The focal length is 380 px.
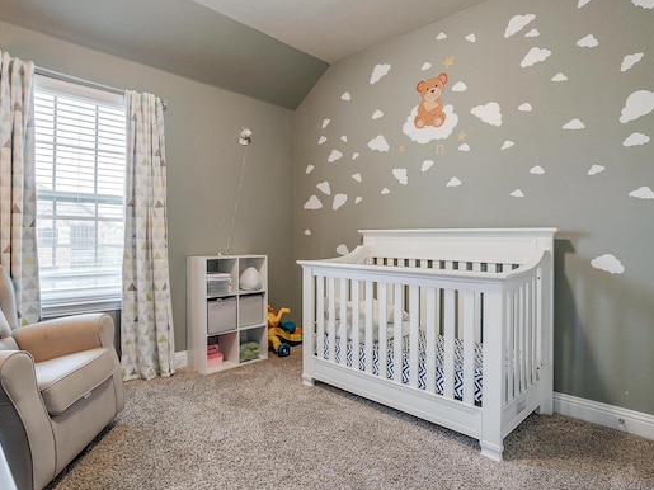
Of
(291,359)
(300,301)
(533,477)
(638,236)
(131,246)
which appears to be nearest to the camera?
(533,477)

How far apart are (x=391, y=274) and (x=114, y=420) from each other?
1611 millimetres

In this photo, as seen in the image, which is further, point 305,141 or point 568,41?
point 305,141

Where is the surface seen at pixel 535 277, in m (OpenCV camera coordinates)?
(1.08, 0.17, 1.99)

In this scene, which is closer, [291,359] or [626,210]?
[626,210]

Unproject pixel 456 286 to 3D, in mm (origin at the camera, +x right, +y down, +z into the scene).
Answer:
(601, 192, 1776)

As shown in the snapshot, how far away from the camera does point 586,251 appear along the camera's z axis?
2023 mm

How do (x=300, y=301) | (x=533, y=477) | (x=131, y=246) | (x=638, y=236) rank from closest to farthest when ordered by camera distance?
1. (x=533, y=477)
2. (x=638, y=236)
3. (x=131, y=246)
4. (x=300, y=301)

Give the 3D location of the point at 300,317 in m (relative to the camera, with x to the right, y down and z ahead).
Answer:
(-0.26, 0.69, 3.56)

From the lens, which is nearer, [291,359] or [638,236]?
[638,236]

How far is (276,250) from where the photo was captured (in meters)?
3.43

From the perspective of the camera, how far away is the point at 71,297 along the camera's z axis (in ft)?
7.68

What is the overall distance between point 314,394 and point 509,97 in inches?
83.7

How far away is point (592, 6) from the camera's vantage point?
1980mm

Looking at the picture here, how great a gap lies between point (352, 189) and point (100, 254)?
1.90 metres

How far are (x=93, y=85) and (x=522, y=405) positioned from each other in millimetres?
3062

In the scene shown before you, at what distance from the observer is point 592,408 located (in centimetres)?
201

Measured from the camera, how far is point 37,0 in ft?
6.58

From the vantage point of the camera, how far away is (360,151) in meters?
3.03

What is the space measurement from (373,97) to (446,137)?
2.39 ft

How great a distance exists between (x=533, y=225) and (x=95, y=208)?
2733mm

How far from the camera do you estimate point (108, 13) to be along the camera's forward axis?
220 centimetres

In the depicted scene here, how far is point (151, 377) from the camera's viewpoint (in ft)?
8.17
